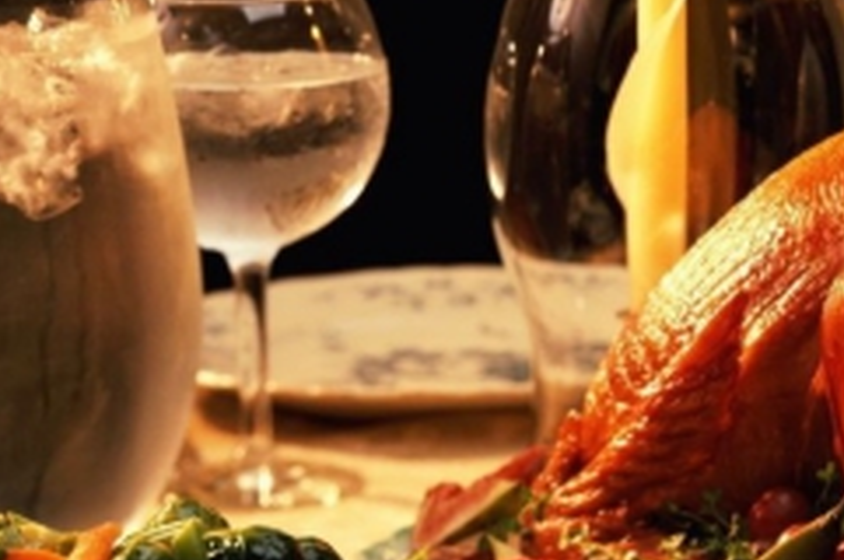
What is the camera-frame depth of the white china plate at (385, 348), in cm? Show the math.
Edges: (202, 350), (529, 333)
Physical span parallel to the image plane ≈ 13.9 cm
Span in the image = √((529 − 202)² + (350 − 333)²) = 327 px
Focal length ≈ 6660 px
Depth = focal length × physical span ÷ span in the image = 6660 × 13.9 ÷ 327 = 283.1 cm
